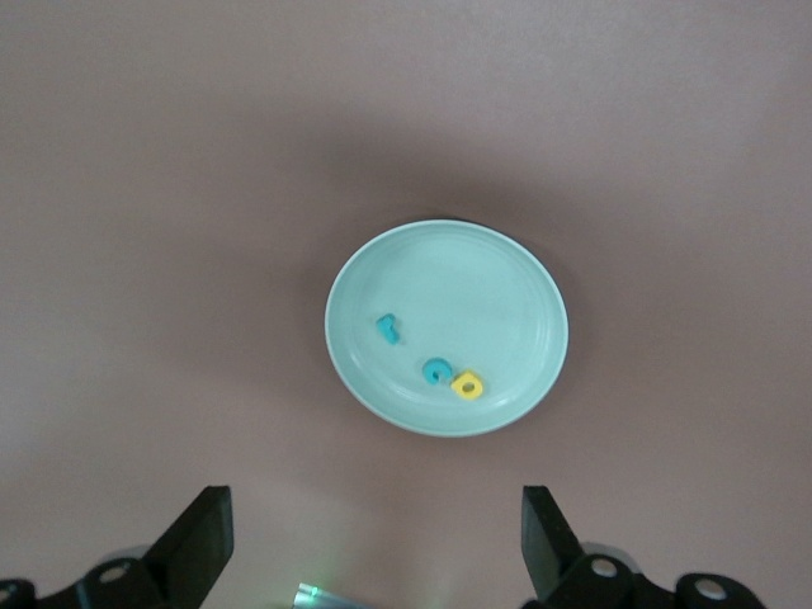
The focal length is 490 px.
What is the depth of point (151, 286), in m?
0.448
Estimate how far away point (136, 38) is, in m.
0.358
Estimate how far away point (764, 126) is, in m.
0.328
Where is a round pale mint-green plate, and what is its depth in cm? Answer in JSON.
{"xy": [472, 298], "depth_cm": 40.8}
